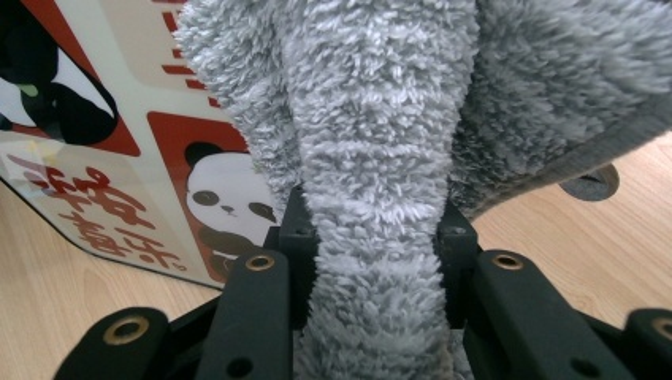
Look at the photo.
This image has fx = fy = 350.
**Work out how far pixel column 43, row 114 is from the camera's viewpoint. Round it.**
0.17 metres

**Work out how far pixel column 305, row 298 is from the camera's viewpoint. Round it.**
0.08 metres

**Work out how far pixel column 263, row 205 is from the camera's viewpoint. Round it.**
0.18 metres

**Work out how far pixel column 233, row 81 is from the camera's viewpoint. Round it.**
0.08 metres

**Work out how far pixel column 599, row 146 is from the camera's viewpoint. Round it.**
0.07 metres

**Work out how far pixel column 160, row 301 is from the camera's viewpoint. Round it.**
0.29 metres

